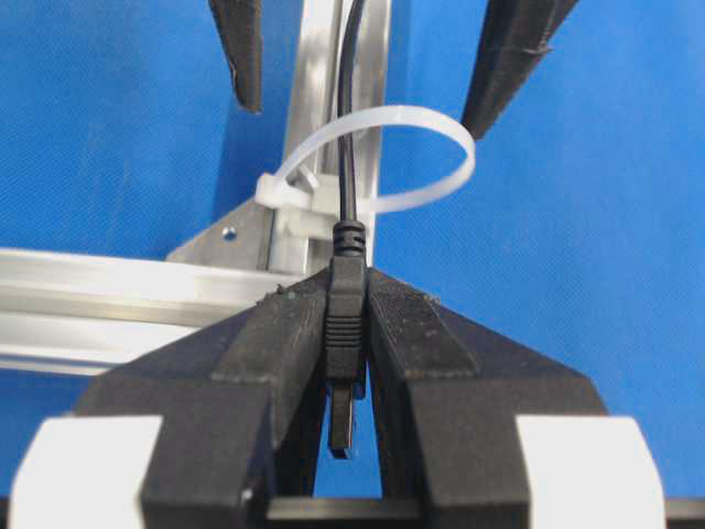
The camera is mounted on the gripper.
Say how far the plug at (344, 320) is from the point at (58, 31). Give it in mm. No need to be exact. -> ~186 millimetres
What depth would a depth sensor at the camera report for the plug at (344, 320)? Give it in mm. No need to be exact. -> ~133 millimetres
From where the camera stands, is the point at (491, 365) or the point at (566, 321) closer? -> the point at (491, 365)
So how far away from us is the point at (58, 31) in this picture? Give it in mm. No need to be exact. -> ~254 millimetres
